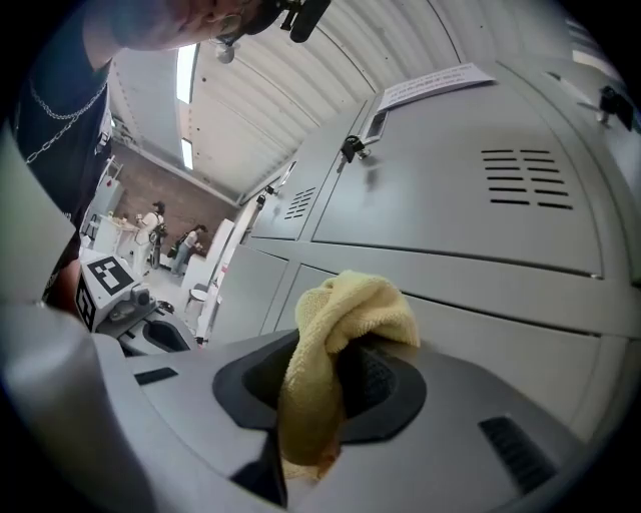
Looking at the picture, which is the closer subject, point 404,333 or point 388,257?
point 404,333

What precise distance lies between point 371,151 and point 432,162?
99 millimetres

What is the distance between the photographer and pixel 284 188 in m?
0.375

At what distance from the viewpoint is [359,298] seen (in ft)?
0.262

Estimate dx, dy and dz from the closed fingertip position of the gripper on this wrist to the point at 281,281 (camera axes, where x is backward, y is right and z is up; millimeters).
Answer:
(-96, -48, 17)

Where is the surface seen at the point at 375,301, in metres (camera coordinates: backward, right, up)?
(-0.083, 0.031, -0.027)

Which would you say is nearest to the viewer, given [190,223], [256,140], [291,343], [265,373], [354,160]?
[265,373]

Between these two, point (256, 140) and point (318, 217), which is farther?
point (256, 140)

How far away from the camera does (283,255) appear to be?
22.8cm

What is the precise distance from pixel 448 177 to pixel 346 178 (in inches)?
5.16

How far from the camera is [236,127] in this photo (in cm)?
167.1

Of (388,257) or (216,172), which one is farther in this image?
(216,172)

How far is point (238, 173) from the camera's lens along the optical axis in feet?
9.843

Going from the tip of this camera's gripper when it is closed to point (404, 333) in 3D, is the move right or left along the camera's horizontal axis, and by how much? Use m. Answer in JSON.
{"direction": "right", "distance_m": 0.056}

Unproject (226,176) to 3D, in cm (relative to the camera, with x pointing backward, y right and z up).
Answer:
(-326.9, -244.9, 201.6)

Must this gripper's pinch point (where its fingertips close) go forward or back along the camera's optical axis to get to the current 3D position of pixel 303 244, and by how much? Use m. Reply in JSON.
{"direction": "forward", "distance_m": 0.095}

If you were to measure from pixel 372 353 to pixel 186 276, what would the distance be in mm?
4299

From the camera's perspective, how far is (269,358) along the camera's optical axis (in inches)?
2.56

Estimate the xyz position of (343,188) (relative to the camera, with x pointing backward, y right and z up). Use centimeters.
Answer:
(-19.2, 2.8, 8.9)

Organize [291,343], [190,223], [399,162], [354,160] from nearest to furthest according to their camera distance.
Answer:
[291,343] → [399,162] → [354,160] → [190,223]

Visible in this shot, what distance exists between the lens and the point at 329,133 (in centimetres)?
33.9

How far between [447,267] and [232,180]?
4549 millimetres

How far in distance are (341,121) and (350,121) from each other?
0.062 m

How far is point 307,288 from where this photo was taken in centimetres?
16.3

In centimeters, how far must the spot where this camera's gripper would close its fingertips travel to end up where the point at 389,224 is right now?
10.4

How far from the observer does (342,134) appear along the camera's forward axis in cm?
27.8

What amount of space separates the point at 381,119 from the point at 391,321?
306mm
